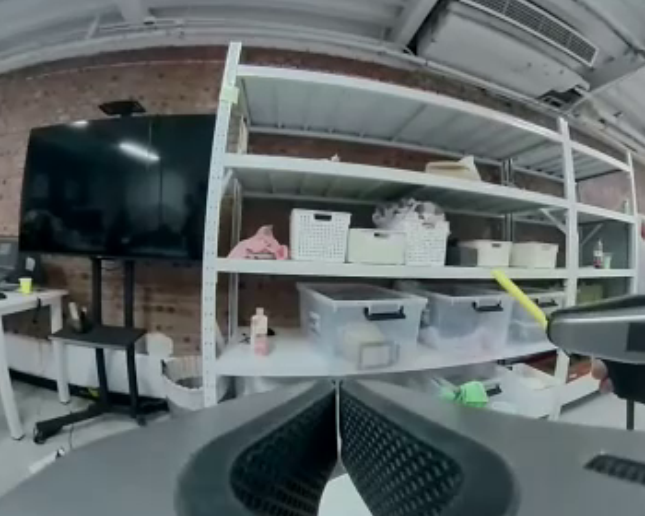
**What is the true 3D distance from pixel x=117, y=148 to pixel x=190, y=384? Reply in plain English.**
~1.40 m

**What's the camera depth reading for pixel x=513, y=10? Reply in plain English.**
Its depth is about 1.16 m.

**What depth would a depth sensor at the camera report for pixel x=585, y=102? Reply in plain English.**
Maybe 1.80 m.

